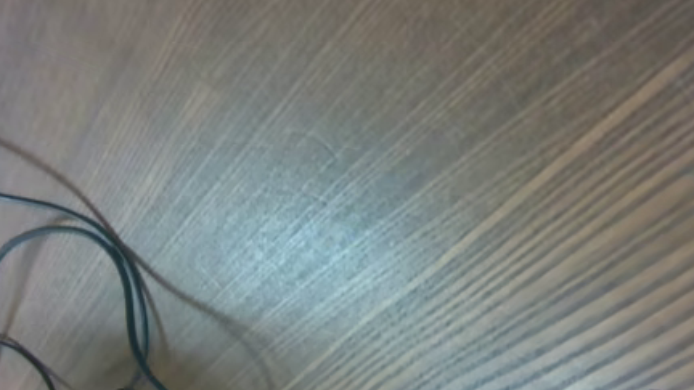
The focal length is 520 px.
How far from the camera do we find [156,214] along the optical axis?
28.4 centimetres

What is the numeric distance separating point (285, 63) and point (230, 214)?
0.080 metres

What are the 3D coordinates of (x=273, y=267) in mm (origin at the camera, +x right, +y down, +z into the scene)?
(-35, 35, 257)

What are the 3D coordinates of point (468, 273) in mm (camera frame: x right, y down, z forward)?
(50, 33, 210)

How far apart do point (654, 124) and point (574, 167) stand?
2.9cm

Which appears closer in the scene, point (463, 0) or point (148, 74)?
point (463, 0)

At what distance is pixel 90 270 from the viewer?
323 millimetres

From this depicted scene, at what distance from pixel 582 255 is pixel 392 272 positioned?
3.14 inches

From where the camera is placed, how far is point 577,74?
0.567ft

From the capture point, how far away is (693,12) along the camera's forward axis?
15.3cm

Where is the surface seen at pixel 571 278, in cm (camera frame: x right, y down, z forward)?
(8.6, 3.2, 19.0)

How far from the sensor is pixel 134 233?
296 millimetres

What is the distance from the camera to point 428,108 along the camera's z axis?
0.201 metres

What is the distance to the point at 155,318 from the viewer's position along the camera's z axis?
12.14 inches

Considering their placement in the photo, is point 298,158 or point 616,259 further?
point 298,158

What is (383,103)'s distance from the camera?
0.685 feet

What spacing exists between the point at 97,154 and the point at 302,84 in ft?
0.447

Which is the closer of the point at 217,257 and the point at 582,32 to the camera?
the point at 582,32

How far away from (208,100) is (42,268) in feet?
0.602

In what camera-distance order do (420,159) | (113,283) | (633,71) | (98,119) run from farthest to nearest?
(113,283) > (98,119) > (420,159) > (633,71)

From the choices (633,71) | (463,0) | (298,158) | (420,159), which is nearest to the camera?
(633,71)

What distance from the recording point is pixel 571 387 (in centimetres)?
20.1

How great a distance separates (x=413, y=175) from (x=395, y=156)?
11 mm
